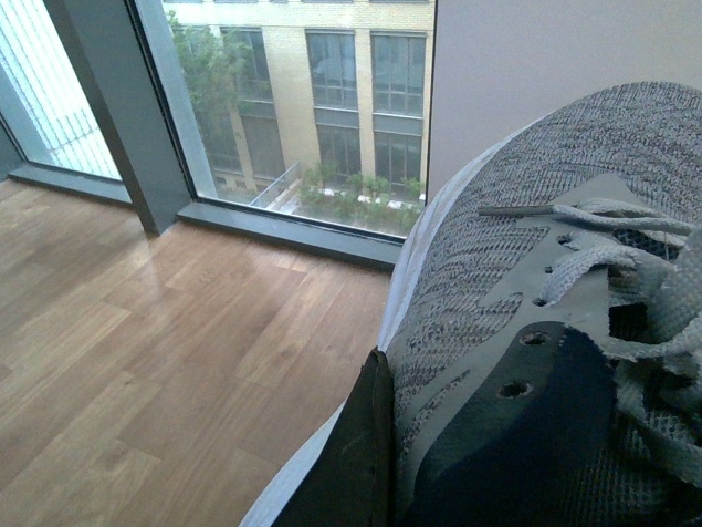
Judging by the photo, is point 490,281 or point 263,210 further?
point 263,210

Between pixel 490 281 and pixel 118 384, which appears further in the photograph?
pixel 118 384

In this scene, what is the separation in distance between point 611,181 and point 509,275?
0.058m

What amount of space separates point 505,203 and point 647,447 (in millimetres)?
73

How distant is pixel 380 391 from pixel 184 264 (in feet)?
4.684

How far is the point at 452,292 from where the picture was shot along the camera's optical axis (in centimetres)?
10.4

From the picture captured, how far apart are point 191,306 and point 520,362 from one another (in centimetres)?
126.0

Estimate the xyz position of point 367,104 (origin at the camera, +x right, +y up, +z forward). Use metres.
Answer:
(0.043, 0.415, 1.158)

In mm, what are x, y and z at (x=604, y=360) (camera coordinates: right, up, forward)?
(40, -15, 69)

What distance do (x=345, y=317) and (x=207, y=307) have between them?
1.288 feet

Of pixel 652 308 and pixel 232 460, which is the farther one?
pixel 232 460

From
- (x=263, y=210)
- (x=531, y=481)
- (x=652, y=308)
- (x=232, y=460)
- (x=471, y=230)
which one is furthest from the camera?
(x=263, y=210)

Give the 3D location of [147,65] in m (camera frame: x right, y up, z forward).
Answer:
(-0.606, 0.588, 1.310)

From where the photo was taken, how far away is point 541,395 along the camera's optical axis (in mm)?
64

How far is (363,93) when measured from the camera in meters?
1.141

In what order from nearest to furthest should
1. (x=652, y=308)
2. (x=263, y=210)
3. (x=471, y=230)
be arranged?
(x=652, y=308) < (x=471, y=230) < (x=263, y=210)

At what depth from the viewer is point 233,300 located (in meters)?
1.240

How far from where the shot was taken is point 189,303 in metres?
1.243

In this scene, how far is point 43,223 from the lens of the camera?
166.8 cm

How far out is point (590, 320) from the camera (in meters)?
0.082

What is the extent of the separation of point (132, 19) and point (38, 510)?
1.223 meters

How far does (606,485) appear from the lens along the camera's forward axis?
0.077 metres

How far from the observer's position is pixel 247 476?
2.766ft
